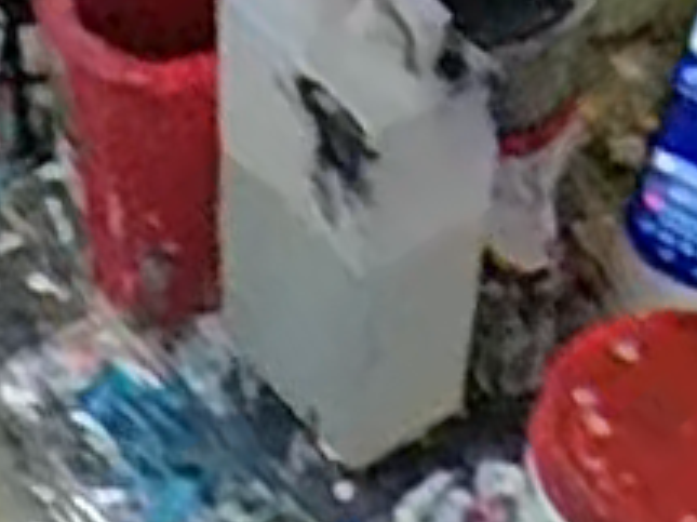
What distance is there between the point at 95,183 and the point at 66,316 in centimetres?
9.0

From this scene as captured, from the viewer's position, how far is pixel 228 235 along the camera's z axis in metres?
0.785

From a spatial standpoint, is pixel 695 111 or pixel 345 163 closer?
pixel 345 163

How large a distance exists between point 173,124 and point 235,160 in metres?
0.039

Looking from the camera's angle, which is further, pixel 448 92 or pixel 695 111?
pixel 695 111

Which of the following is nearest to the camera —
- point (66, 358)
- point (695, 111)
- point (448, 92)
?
point (448, 92)

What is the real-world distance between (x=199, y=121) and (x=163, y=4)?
0.054 meters

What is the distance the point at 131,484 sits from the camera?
81.0 centimetres

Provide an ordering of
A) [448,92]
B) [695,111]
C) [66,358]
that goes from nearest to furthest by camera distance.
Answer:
[448,92]
[695,111]
[66,358]

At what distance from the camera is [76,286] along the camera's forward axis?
87.1cm

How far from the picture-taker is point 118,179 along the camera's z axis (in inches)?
31.39

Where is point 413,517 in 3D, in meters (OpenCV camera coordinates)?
(0.027, 0.105, 0.787)

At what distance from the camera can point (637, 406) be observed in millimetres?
632

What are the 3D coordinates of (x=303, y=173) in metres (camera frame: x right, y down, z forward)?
(-0.017, -0.032, 0.708)

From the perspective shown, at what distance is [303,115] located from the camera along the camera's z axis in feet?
2.254

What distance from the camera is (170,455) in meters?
0.820

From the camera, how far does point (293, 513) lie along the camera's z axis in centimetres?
79.3

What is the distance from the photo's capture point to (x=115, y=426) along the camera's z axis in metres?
0.831

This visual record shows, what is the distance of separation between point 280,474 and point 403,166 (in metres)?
0.183

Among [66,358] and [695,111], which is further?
[66,358]

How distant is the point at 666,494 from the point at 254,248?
0.224 meters

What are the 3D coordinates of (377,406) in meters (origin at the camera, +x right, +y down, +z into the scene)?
(0.012, 0.058, 0.768)

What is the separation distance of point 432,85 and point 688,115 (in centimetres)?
14.6
